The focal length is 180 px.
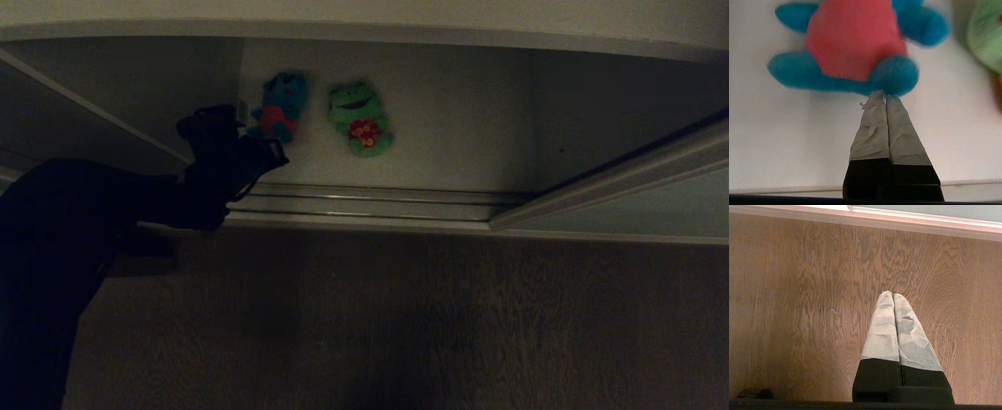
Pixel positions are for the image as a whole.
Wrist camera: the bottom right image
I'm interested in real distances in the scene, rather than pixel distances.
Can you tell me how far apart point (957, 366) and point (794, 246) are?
2.057 ft

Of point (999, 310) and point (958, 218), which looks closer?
point (958, 218)

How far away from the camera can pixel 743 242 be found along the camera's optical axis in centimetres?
57.0

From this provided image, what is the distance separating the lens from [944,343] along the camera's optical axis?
0.559 metres

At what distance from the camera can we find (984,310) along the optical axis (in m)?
0.553

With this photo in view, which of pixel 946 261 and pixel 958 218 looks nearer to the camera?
pixel 958 218

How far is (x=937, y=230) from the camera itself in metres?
0.529

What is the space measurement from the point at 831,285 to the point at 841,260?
83mm

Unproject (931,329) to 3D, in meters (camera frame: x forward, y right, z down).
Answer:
(0.556, 0.204, 0.069)

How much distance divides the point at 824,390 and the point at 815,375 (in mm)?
55

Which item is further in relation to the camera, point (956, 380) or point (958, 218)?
point (956, 380)

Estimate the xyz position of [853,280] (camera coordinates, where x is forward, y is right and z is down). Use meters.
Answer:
(0.561, -0.037, -0.083)

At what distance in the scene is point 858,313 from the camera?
1.845 ft

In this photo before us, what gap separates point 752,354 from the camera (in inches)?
22.72

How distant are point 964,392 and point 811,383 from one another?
0.485 metres

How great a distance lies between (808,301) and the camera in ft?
1.861

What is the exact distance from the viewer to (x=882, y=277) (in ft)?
1.827
